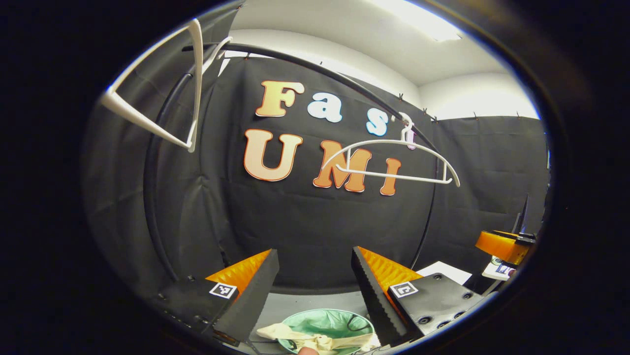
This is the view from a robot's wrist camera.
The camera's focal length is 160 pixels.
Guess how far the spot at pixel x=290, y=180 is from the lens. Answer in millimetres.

892 mm

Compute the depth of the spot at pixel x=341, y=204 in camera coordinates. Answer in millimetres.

959 mm

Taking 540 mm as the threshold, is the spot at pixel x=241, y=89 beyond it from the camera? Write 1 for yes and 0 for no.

1

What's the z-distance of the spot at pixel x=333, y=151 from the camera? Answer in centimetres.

92.0 cm

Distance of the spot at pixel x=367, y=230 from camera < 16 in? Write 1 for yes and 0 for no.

0

